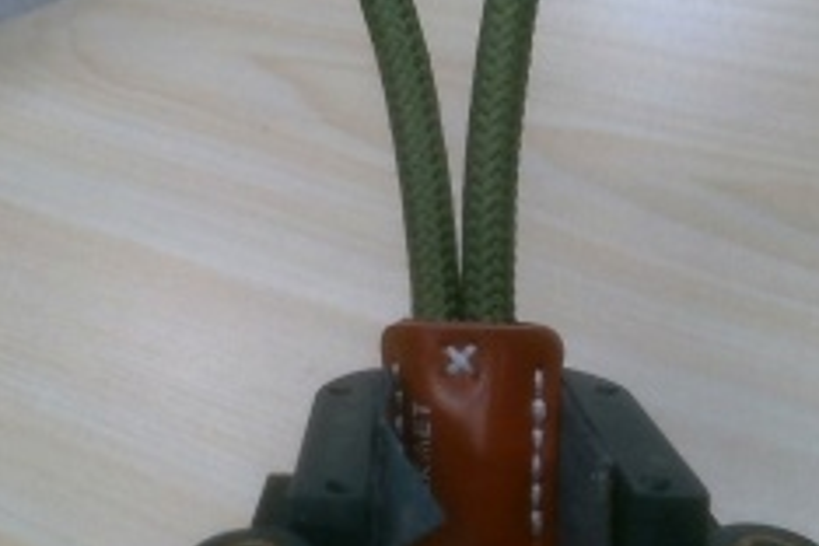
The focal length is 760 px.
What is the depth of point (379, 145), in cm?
20.9
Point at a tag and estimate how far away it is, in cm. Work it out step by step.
Location: (470, 453)
Endpoints: (418, 465), (558, 465)
Span in the image = 558 - 418 = 140 px
Actual span ≈ 1.7 cm
Distance = focal length · actual span / span in the image = 760 · 1.7 / 140 = 9.2 cm
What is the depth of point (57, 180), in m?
0.222
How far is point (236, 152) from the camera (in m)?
0.216
